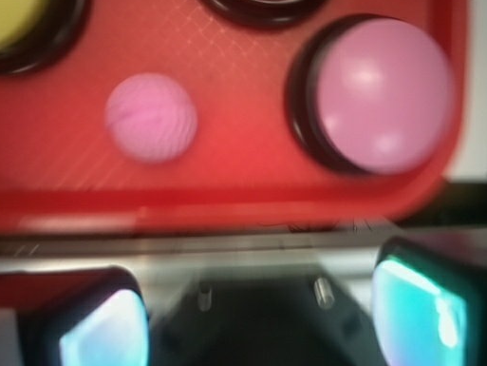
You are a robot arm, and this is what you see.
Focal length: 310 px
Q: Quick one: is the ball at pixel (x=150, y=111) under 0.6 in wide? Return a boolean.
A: false
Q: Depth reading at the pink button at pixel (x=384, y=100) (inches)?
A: About 5.8 in from the camera.
